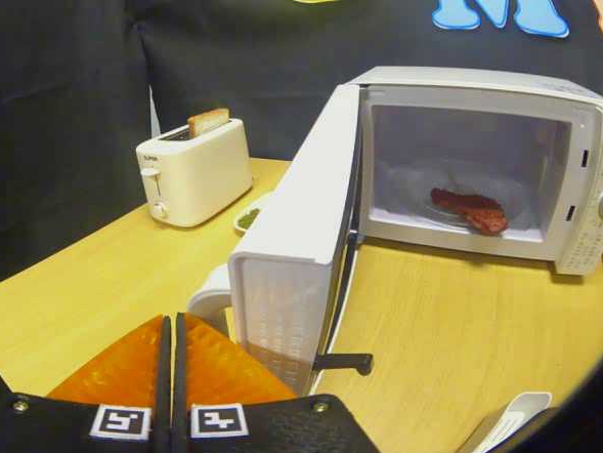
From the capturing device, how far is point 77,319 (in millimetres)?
331

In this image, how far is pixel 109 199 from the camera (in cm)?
86.0

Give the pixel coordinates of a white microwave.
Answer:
[590, 151]

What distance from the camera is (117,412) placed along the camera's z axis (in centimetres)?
6.2

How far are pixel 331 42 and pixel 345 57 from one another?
0.054 meters

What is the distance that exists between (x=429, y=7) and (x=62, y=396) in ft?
2.793

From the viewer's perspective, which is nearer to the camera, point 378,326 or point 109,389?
point 109,389

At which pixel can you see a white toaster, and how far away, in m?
(195, 172), 0.507 m

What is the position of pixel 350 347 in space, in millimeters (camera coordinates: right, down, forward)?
(58, 136, 314)

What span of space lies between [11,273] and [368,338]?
2.895 ft

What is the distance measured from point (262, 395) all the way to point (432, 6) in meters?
0.814

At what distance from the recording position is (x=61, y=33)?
1.849 feet

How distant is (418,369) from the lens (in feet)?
0.921

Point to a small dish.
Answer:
(247,216)

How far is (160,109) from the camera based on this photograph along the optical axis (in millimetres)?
914

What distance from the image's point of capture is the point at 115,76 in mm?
753

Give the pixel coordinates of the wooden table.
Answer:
(457, 336)

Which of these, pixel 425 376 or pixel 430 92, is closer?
pixel 425 376

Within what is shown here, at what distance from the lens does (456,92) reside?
316 mm

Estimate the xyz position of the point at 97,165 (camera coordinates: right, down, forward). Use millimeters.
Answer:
(-564, -192, 797)

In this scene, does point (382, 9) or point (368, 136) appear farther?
point (382, 9)
